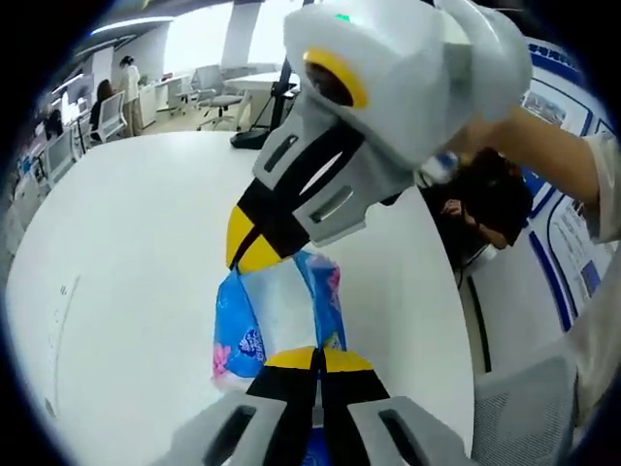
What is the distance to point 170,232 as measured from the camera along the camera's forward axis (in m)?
0.214

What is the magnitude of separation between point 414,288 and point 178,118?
372.6 centimetres

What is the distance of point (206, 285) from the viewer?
0.189m

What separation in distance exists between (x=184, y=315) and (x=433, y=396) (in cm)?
28.1

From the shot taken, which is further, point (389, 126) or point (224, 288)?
point (224, 288)

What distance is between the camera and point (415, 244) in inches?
11.93

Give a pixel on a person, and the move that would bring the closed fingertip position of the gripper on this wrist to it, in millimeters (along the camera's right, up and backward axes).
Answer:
(485, 194), offset (780, 326, -575)

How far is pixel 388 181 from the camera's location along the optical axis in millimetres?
92

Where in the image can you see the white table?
(126, 252)

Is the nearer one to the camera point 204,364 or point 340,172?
point 340,172

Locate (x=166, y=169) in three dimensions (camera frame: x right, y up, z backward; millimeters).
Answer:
(-296, 162, -287)

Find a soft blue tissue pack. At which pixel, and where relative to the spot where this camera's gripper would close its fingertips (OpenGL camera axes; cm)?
[277, 311], offset (-4.0, -0.7, -6.9)

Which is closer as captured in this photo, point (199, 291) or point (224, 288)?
point (224, 288)

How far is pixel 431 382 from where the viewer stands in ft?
0.569

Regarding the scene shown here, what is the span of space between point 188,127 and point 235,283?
9.846 ft

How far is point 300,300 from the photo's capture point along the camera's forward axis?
0.675ft

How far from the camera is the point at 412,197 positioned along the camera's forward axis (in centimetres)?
39.3

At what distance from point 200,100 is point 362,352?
2718mm

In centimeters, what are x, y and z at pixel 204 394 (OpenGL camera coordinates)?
(-10.2, -12.4, -12.7)

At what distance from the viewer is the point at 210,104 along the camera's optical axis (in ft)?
5.217
